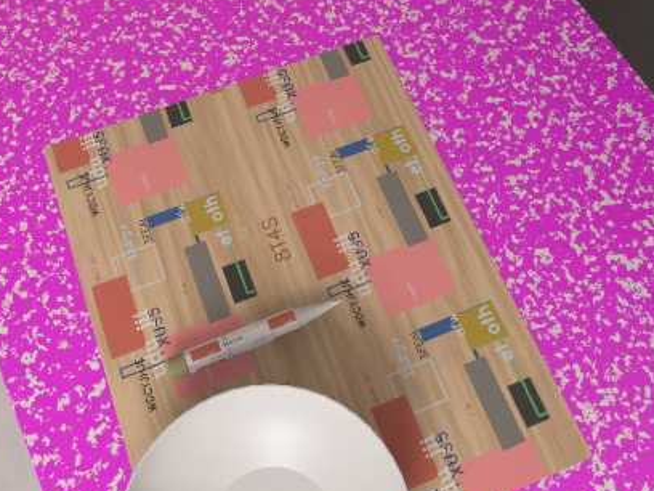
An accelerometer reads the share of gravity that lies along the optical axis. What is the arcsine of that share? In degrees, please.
70
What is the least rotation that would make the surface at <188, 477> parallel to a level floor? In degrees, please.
32
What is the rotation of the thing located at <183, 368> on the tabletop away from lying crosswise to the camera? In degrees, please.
22
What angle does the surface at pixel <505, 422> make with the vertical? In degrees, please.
90
